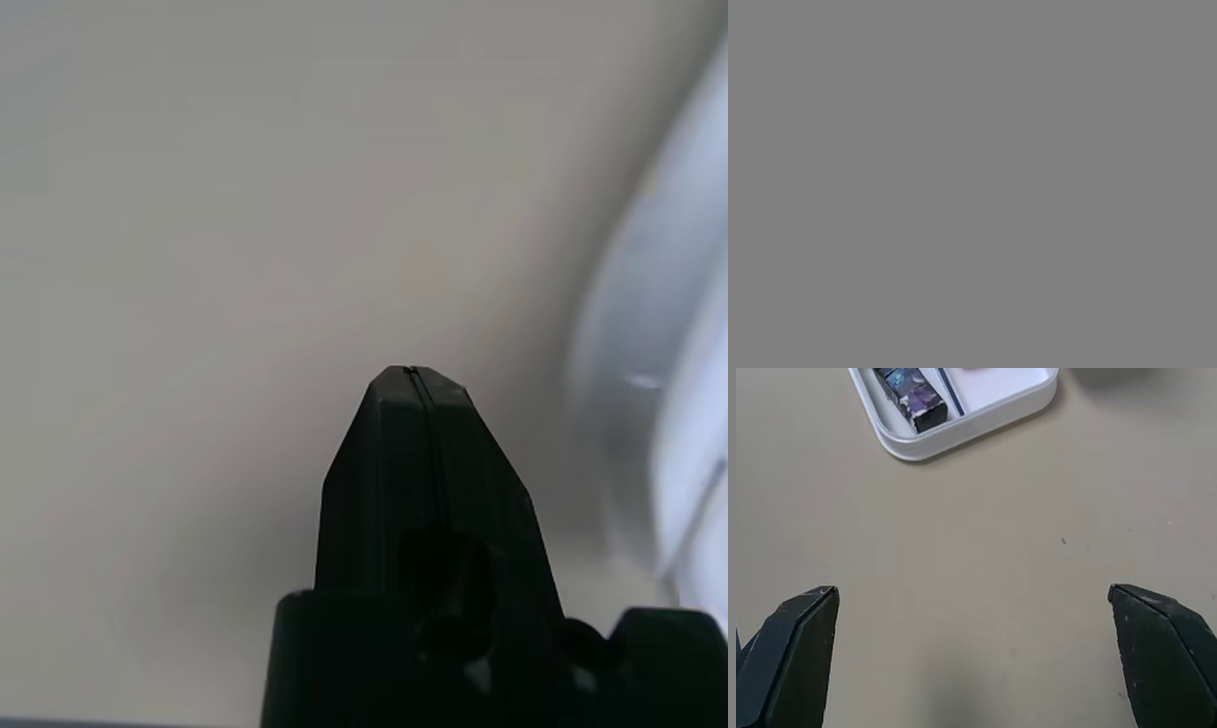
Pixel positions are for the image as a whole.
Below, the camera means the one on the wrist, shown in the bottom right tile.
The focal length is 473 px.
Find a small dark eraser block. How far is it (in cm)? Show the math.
Position in the image: (910, 383)
Edge pixels: (892, 400), (923, 377)
Apparent size = sqrt((923 - 892)^2 + (400 - 377)^2) = 39 px
Physical size: about 1.7 cm
Distance = focal length * physical size / apparent size = 473 * 1.7 / 39 = 20.6 cm
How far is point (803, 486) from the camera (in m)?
0.213
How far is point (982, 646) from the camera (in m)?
0.187
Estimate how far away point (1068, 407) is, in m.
0.212
